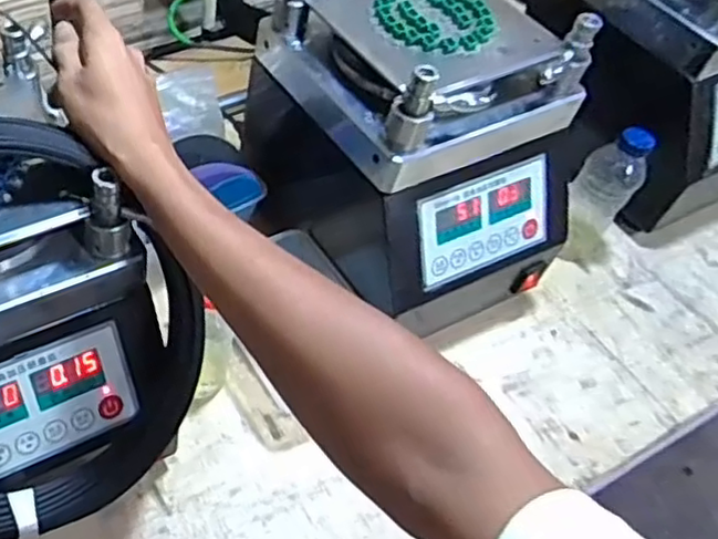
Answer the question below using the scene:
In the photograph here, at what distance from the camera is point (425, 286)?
695mm

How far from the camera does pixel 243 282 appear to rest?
398mm

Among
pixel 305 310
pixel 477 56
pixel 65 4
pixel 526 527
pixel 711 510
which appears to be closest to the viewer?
pixel 526 527

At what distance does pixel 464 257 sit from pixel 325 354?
14.26 inches

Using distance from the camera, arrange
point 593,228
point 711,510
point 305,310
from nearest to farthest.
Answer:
point 305,310 < point 593,228 < point 711,510

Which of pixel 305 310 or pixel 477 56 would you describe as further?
pixel 477 56

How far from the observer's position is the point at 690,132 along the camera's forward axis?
0.90 m

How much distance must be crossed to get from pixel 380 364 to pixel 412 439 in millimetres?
40

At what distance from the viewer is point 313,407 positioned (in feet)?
1.27

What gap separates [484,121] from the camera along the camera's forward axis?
0.67 metres

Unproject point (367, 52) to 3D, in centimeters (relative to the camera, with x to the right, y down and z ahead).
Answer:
(0.3, -18.3, 63.5)

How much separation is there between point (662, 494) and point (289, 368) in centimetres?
160.7

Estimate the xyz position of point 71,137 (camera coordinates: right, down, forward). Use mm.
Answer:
(-187, -87, 444)

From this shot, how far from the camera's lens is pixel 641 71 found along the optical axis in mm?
909

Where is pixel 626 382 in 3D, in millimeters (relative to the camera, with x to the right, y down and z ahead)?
(273, 122, 850)

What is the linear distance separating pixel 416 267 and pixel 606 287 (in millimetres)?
327

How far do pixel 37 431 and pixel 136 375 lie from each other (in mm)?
85

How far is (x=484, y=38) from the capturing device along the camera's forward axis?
26.44 inches

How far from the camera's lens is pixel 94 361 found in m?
0.51

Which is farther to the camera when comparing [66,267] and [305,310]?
[66,267]

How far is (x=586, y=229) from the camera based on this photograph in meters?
0.94

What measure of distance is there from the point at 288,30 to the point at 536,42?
0.22 meters

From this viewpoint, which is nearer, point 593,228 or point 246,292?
point 246,292
